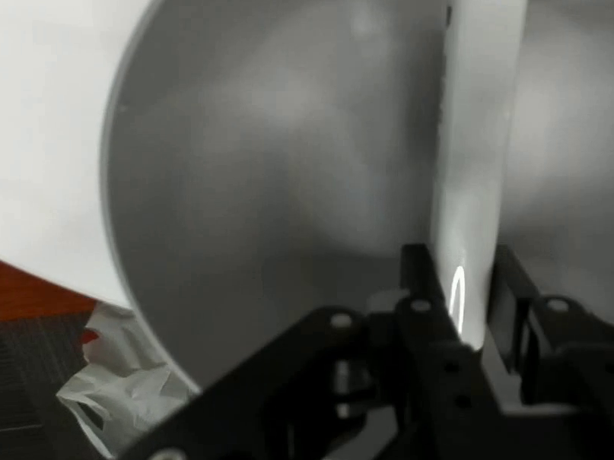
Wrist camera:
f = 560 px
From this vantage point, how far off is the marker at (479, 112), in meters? 0.14
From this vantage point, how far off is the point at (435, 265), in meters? 0.16
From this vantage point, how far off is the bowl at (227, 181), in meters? 0.18
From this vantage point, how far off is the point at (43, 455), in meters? 1.28
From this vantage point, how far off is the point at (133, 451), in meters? 0.09
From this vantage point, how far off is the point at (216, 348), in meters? 0.16
